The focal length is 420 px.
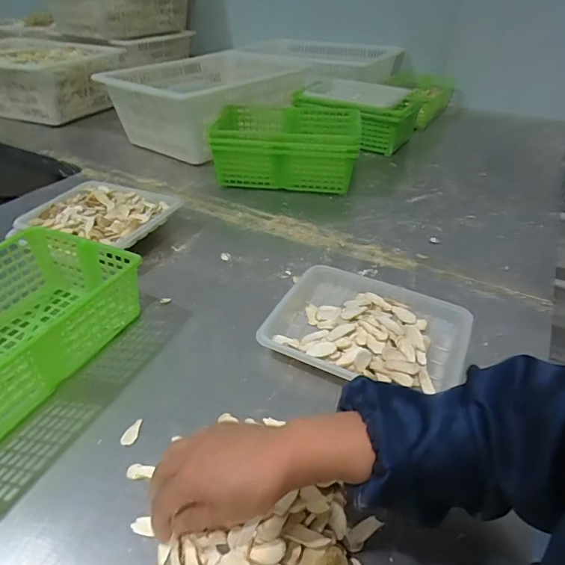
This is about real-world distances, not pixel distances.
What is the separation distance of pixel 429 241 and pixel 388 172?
0.39m

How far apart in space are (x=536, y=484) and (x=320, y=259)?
1.773 ft

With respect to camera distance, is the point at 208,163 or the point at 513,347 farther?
the point at 208,163

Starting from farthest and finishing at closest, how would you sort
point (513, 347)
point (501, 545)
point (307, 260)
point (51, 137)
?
point (51, 137) > point (307, 260) > point (513, 347) > point (501, 545)

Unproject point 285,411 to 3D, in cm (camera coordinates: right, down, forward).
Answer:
(0.4, 15.7, 51.0)

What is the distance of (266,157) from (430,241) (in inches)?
16.81

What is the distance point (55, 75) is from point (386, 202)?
118.3 centimetres

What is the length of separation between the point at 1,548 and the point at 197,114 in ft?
3.07

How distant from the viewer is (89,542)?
1.308ft

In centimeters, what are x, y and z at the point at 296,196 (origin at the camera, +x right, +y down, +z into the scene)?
(3.4, -20.9, 101.2)

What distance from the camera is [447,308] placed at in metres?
0.63

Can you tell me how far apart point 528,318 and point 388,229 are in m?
0.32

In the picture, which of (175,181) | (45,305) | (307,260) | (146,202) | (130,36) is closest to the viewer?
(45,305)

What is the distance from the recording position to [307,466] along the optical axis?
1.111ft

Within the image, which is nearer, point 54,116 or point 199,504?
point 199,504

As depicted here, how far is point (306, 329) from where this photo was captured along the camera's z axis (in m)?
0.62

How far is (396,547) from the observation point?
0.39 meters

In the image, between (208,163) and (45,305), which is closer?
(45,305)

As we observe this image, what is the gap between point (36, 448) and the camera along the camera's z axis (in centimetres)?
47.5

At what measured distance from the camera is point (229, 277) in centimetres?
73.7

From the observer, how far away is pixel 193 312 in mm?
664

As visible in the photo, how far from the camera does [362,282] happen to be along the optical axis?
2.240 feet

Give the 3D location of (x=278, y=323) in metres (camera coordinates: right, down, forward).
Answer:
(-0.006, 0.061, 0.624)
